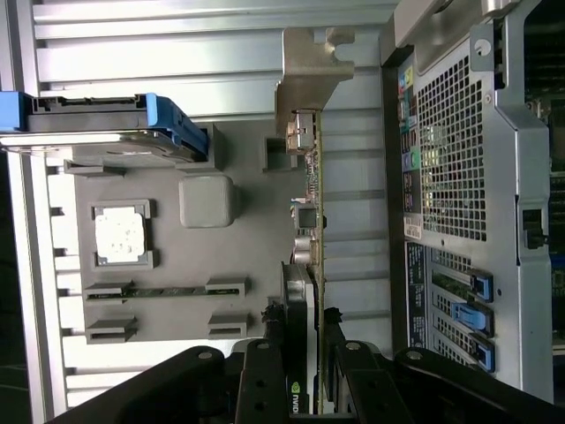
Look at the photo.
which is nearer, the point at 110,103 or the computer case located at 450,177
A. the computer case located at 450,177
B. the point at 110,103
B. the point at 110,103
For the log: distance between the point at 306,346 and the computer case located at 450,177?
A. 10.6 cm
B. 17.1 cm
B. 17.1 cm
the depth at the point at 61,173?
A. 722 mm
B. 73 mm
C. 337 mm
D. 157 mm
C. 337 mm
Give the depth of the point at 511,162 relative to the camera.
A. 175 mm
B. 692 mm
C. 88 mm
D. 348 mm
A. 175 mm
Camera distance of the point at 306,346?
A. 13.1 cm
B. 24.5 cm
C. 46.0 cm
A. 13.1 cm
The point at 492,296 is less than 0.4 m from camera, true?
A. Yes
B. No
A. Yes
